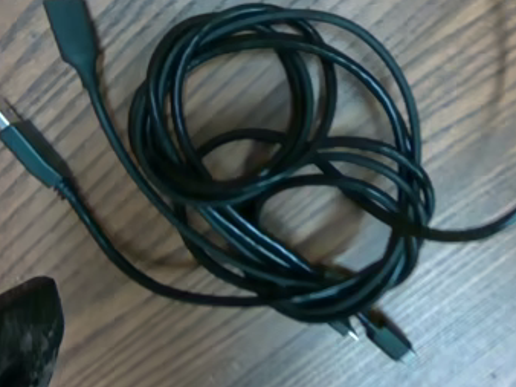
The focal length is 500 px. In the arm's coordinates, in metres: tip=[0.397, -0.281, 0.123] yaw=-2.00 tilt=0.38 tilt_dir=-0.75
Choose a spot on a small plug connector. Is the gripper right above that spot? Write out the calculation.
Small plug connector: at (20, 135)
Where the gripper would land: (276, 191)
Error right in the image ≈ -0.100 m
Error up in the image ≈ 0.021 m
Image right, in the arm's axes = (cos(yaw), sin(yaw)) = (cos(-2.00), sin(-2.00)) = (-0.416, -0.909)
Image up, in the arm's axes = (-sin(yaw), cos(yaw)) = (0.909, -0.416)
Move = error right · image right + error up · image up = -0.100 · (-0.416, -0.909) + 0.021 · (0.909, -0.416) = (0.061, 0.082) m
Target = tip + move = (0.397, -0.281) + (0.061, 0.082) = (0.458, -0.199) m
Distance to move = √(0.061² + 0.082²) = 0.102 m
Lined up (within 0.02 m)? 0.102 ≥ 0.02, so no
